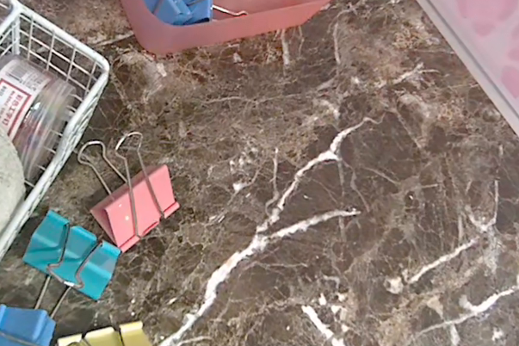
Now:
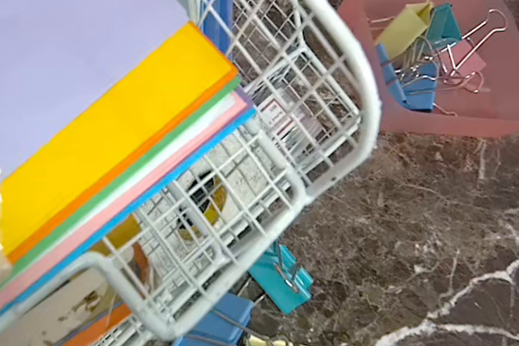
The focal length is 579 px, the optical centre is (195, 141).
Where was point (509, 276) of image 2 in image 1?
[334, 153]
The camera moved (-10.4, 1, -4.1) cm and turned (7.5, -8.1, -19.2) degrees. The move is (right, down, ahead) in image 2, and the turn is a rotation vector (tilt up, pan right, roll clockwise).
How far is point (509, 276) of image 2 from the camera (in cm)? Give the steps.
Same point in image 1: (334, 153)
Lens distortion: small, but non-square pixels can throw off triangulation
Depth ≈ 47.2 cm
